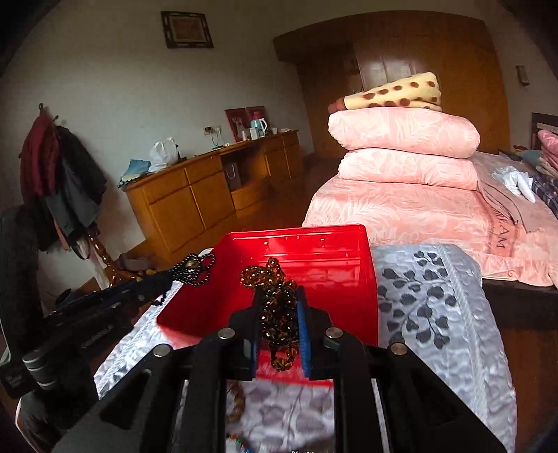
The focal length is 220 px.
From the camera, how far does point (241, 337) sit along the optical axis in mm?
76

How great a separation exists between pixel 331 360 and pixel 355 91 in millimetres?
3829

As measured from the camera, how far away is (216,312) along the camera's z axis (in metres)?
0.314

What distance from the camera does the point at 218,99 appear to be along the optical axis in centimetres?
210.8

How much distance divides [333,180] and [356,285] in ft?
2.313

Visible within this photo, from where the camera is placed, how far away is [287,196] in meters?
2.291

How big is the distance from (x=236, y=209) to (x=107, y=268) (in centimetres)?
128.4

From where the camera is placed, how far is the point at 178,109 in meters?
1.745

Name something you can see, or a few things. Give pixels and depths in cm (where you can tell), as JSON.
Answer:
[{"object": "brown bead necklace", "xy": [276, 307]}, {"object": "pink bedspread", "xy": [401, 209], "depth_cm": 61.5}]

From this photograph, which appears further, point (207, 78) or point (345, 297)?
point (207, 78)

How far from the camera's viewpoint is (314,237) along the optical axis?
353 mm

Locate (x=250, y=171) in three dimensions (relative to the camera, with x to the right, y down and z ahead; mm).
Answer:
(-322, -749, 2358)

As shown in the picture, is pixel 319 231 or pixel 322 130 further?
pixel 322 130

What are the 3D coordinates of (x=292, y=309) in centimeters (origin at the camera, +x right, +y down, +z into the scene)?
(0.7, 4.0, 11.6)

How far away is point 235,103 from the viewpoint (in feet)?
7.602

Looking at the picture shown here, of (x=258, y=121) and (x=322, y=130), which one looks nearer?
(x=258, y=121)

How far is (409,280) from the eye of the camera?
0.278 metres

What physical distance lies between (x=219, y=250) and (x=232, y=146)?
1.725 m
